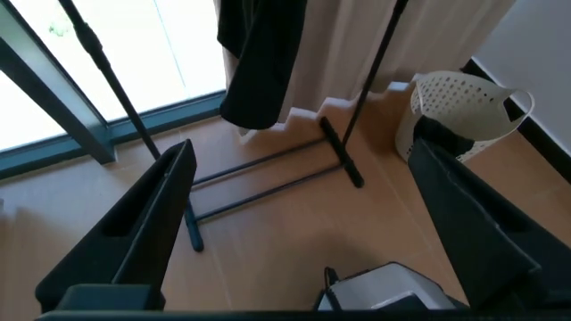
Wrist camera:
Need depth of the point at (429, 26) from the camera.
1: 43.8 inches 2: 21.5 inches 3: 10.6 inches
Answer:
1
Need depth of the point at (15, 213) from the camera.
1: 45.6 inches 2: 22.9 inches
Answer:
1
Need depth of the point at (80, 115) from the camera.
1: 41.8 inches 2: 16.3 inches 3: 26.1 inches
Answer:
1
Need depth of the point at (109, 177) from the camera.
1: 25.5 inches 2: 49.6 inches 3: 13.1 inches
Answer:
2
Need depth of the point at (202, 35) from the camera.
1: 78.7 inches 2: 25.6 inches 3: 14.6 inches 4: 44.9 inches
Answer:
4
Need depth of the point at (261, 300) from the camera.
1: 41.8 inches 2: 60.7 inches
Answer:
1
